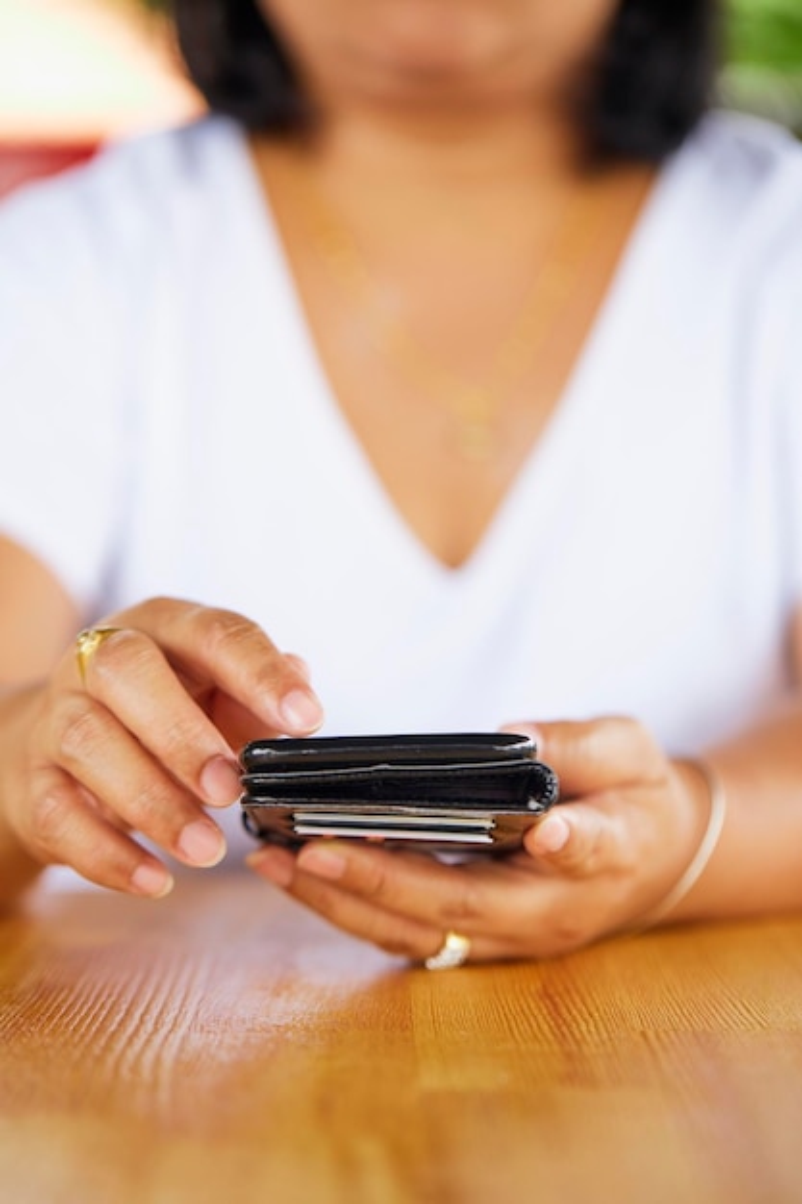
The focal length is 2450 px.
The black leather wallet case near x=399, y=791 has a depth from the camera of 82.5cm.
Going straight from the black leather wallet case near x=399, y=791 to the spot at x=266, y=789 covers 4.6cm.
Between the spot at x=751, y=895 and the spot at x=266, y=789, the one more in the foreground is the spot at x=266, y=789.
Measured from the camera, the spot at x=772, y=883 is 101.6cm away.
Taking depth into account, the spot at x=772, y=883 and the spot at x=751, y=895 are 1.1cm apart.
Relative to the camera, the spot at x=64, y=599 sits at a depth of 122.8cm.
